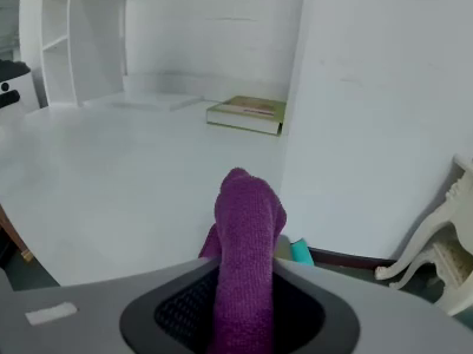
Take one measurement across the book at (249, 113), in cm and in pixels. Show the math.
Actual size ≈ 15.4 cm
Endpoints: (212, 107), (283, 119)
Size in pixels = sqrt((283 - 212)^2 + (119 - 107)^2) = 72 px
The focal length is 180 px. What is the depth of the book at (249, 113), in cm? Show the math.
Depth = focal length * actual size / size in pixels = 180 * 15.4 / 72 = 38.5 cm
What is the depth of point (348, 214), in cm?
72.5
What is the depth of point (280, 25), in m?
0.444
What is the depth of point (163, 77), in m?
0.588
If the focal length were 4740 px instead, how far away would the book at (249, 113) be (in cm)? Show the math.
Depth = focal length * actual size / size in pixels = 4740 * 15.4 / 72 = 1013.8 cm
